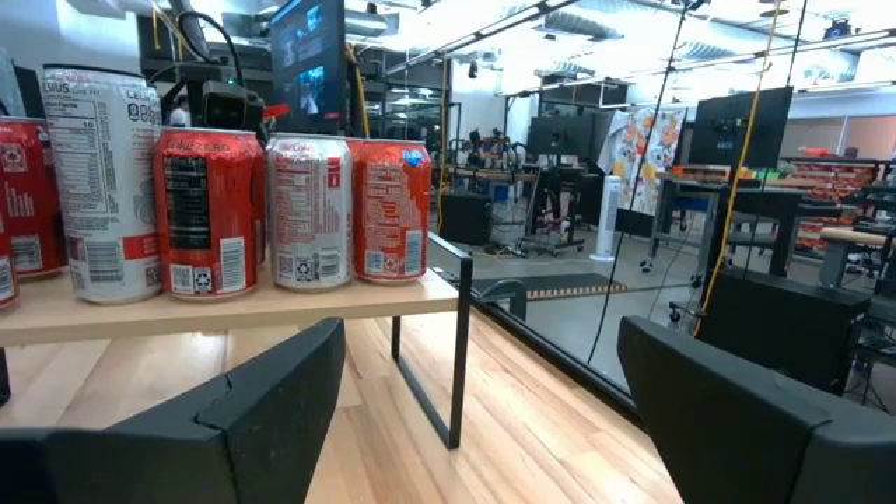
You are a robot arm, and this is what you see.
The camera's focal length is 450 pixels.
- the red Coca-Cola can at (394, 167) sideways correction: 51 mm left.
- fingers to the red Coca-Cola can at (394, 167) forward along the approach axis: 271 mm.
